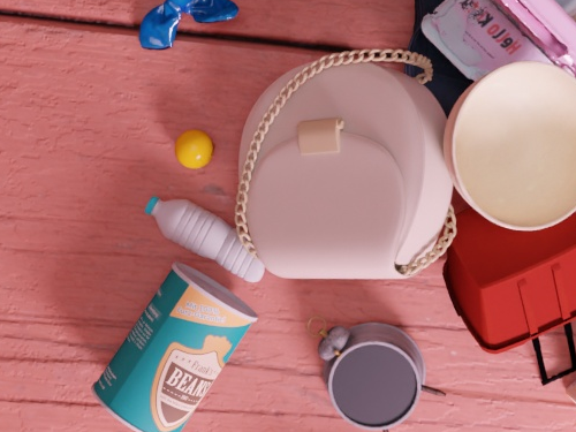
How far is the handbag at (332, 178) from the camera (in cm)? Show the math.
Edge pixels: (346, 50), (345, 279)
True size: about 22.1 cm
Apparent size = sqrt((346 - 345)^2 + (279 - 50)^2) = 229 px
Focal length: about 1060 px
Distance from the camera = focal length * true size / apparent size = 1060 * 22.1 / 229 = 102.3 cm
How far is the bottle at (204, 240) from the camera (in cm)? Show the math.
Edge pixels: (145, 205), (265, 270)
True size: about 13.8 cm
Apparent size = sqrt((265 - 145)^2 + (270 - 205)^2) = 136 px
Distance from the camera = focal length * true size / apparent size = 1060 * 13.8 / 136 = 107.6 cm
